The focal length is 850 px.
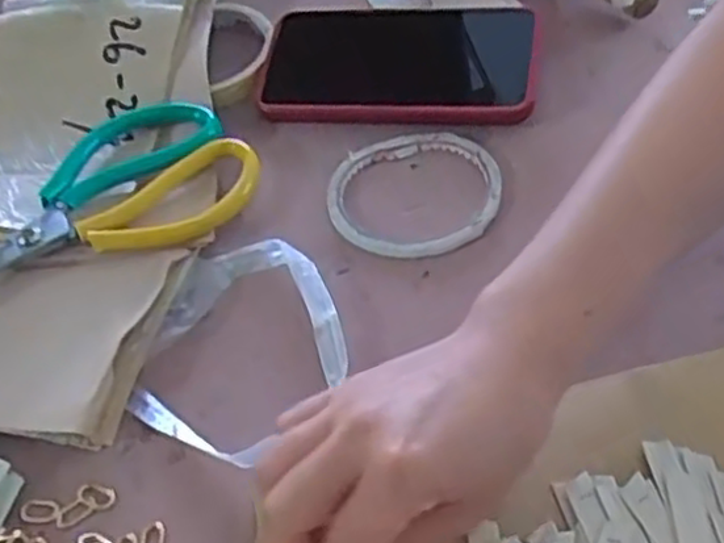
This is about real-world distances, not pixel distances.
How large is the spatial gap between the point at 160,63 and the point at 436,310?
9.67 inches

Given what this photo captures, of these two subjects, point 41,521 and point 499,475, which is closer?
point 499,475

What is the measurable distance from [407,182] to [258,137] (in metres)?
0.104

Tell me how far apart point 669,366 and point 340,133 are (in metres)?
0.234

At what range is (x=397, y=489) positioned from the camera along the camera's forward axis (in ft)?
0.982

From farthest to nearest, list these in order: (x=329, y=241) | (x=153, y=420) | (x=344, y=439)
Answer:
1. (x=329, y=241)
2. (x=153, y=420)
3. (x=344, y=439)

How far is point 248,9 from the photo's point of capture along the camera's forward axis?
576 millimetres

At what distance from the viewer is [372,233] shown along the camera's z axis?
0.451 m

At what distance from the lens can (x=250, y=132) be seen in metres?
0.524

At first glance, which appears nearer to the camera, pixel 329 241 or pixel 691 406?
pixel 691 406

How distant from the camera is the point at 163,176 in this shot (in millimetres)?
474

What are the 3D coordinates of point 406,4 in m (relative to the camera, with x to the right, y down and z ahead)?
(0.029, -0.165, 0.531)

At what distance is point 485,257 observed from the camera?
434 millimetres

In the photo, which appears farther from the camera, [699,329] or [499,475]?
[699,329]

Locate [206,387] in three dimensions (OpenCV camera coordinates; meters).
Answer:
(-0.073, 0.055, 0.415)

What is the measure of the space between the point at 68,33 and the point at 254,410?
0.285 meters

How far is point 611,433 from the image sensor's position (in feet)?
1.188

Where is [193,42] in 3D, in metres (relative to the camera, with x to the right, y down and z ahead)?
(-0.102, -0.141, 0.544)

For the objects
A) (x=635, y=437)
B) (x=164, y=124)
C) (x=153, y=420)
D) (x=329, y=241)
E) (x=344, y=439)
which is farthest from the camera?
(x=164, y=124)

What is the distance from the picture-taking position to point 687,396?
37.0 cm

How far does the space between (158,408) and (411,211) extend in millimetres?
164

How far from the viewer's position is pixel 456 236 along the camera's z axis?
44.3 centimetres

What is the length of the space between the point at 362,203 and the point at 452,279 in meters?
0.071
